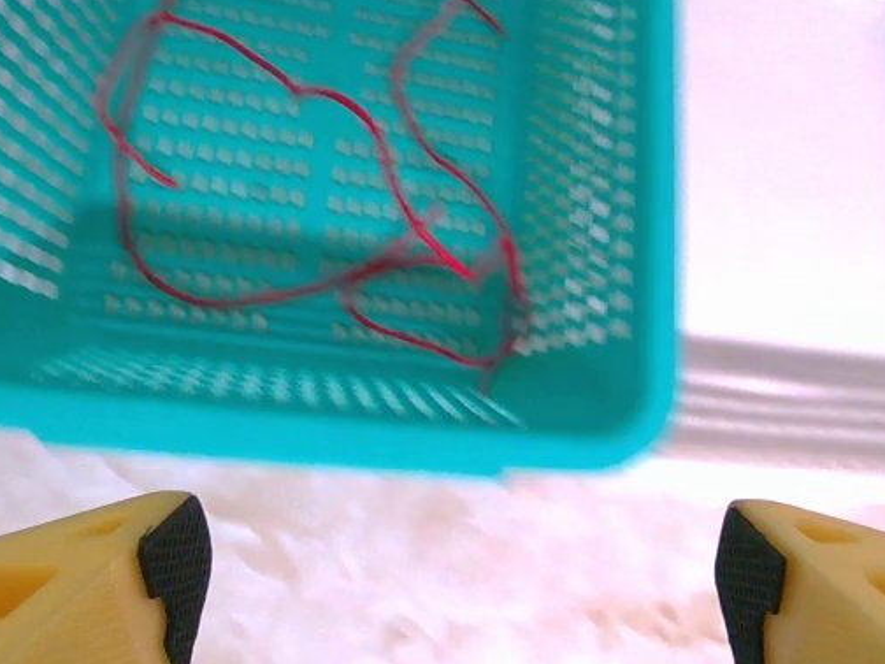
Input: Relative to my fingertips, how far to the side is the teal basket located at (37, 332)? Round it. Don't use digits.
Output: Sixteen centimetres to the left.
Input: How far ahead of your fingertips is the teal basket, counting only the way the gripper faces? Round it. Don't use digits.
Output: Sixteen centimetres.
